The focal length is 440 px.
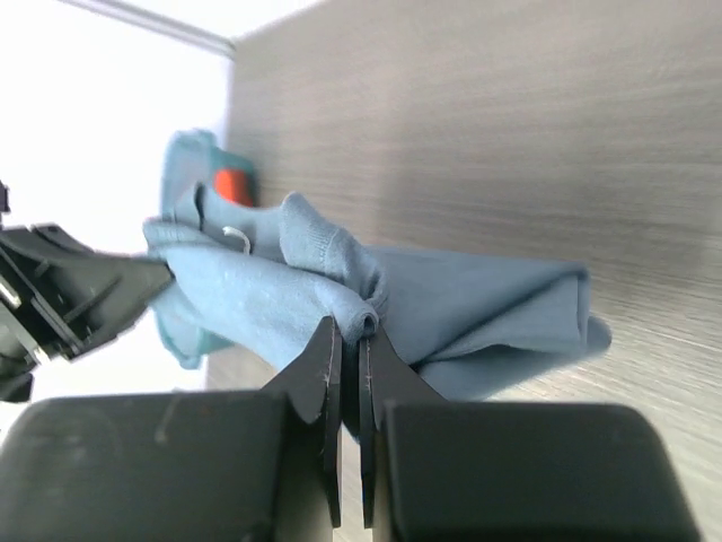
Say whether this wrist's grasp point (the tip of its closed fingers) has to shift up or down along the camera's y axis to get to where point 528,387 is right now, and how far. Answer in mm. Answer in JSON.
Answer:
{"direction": "down", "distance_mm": 69}

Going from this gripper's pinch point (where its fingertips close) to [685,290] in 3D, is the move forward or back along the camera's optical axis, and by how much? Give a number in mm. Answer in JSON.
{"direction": "forward", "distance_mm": 102}

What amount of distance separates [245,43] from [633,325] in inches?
27.31

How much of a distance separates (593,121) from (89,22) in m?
0.74

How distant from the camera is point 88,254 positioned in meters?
0.31

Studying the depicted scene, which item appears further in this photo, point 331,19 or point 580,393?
point 331,19

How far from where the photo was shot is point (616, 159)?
0.917 feet

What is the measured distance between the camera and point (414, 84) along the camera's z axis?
0.42 m

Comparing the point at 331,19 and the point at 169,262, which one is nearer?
the point at 169,262

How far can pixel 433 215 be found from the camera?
39.9 centimetres

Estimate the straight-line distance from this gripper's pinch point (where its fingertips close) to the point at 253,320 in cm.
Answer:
6.9

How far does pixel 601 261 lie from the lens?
0.939 feet

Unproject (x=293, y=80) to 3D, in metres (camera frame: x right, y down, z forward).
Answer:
(-0.092, -0.254, 0.589)

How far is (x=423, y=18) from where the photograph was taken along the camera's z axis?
16.07 inches

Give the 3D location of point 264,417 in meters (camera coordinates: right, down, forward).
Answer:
(-0.008, 0.011, 0.034)

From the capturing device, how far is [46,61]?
65.1 cm

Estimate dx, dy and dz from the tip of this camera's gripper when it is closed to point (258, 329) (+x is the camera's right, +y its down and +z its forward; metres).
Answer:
(-0.043, 0.008, 0.047)

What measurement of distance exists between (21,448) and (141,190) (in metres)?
0.83

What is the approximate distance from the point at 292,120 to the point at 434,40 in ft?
0.82

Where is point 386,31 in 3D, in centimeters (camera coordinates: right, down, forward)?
(2.4, -24.4, 44.7)

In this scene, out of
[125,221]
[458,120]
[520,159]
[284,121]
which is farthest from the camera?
[125,221]

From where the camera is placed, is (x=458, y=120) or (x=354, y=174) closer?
(x=458, y=120)

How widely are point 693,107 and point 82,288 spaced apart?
0.40 meters

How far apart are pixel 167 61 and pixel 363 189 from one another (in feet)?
1.68

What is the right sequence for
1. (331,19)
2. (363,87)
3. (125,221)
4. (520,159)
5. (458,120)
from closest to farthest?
(520,159), (458,120), (363,87), (331,19), (125,221)

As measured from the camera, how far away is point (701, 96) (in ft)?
0.81

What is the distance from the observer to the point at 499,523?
0.095 ft
